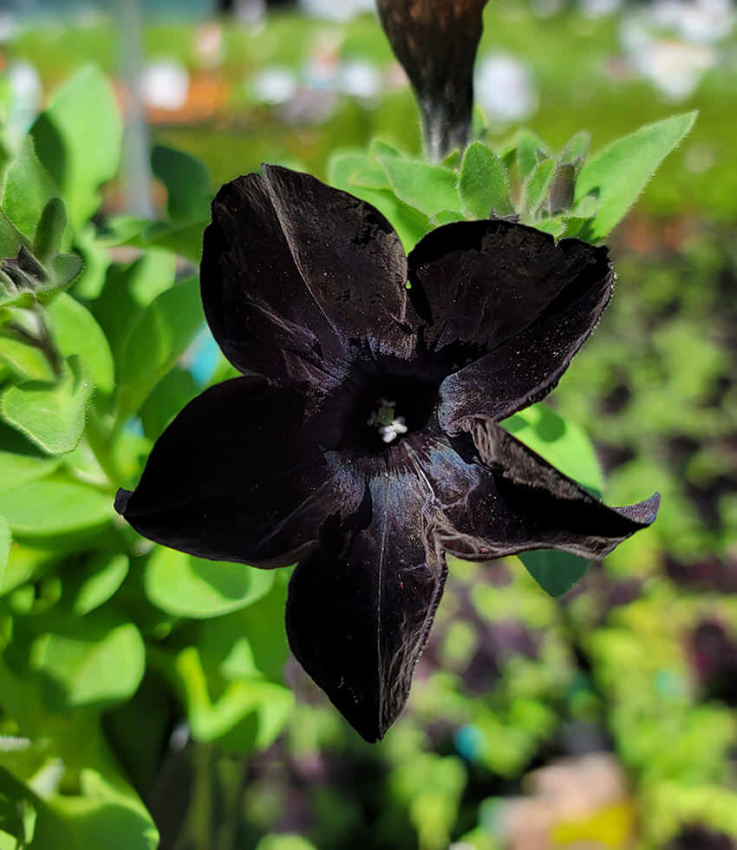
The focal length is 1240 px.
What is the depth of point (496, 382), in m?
0.162
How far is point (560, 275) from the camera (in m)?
0.152
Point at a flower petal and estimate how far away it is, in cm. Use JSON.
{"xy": [369, 604], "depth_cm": 15.8}
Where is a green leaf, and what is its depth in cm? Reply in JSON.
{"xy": [81, 140], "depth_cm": 20.4}
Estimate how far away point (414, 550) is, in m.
0.162
